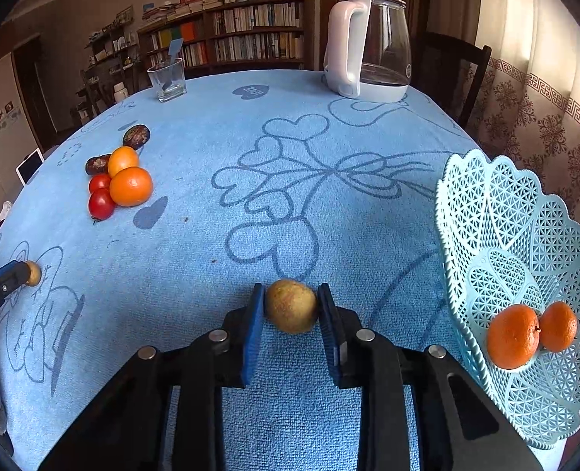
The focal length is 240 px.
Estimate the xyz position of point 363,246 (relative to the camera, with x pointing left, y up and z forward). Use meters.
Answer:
(-0.047, -0.007, 0.148)

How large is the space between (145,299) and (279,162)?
0.507ft

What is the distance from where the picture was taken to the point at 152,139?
25.2 cm

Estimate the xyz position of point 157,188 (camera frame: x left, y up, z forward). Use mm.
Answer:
(122, 43, 192)

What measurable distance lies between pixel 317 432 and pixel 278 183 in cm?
17.1

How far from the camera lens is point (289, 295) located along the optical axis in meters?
0.106

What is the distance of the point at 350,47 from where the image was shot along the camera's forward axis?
24.2 centimetres

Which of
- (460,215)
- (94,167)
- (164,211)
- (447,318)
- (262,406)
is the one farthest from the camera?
(94,167)

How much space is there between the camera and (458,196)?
13.4 centimetres

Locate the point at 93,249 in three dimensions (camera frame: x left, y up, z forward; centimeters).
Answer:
(16.6, -1.3, 15.0)

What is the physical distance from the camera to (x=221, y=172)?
0.655ft

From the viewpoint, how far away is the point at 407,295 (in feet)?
0.411

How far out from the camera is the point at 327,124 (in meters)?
0.246

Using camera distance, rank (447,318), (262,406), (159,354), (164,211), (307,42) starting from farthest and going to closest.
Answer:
1. (307,42)
2. (164,211)
3. (447,318)
4. (262,406)
5. (159,354)

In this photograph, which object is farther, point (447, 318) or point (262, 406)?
point (447, 318)

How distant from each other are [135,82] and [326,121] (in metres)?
2.426

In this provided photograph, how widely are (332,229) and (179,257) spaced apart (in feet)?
0.342

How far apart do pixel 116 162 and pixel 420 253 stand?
277 mm

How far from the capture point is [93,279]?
13.3 centimetres

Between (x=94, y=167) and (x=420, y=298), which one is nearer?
(x=420, y=298)

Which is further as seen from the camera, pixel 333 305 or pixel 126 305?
pixel 126 305

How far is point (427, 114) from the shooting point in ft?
0.938

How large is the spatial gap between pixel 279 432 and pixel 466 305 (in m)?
0.131
